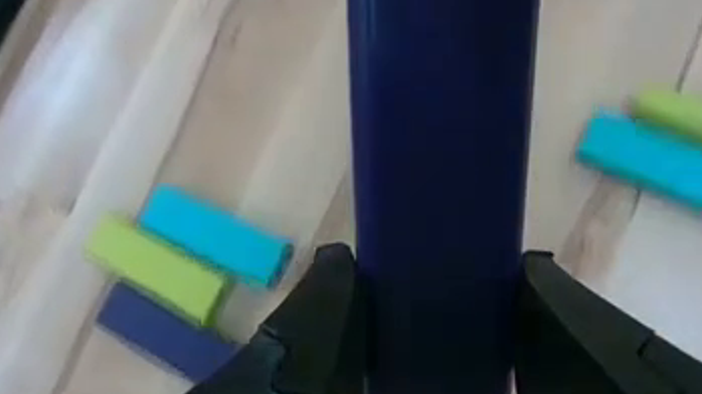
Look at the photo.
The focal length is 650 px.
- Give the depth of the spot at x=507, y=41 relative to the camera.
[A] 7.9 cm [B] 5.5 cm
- A
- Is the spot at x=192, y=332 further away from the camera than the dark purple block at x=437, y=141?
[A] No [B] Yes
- B
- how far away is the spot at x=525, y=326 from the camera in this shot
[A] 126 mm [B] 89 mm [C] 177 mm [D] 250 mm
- B
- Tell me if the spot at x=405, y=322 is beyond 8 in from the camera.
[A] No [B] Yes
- A
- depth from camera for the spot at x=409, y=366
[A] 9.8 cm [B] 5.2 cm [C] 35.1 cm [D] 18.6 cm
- A
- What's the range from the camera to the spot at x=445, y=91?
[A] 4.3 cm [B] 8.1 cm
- B
